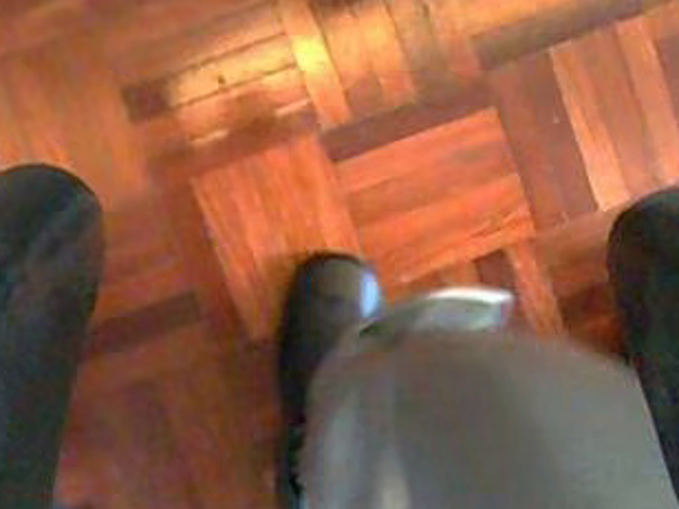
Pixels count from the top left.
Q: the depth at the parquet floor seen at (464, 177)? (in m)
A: Looks like 0.663 metres.
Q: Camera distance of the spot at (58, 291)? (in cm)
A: Approximately 8.4 centimetres.
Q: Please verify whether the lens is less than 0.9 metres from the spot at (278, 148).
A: yes
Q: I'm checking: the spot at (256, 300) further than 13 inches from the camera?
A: yes
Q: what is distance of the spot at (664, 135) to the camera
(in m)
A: Depth: 0.674 metres.
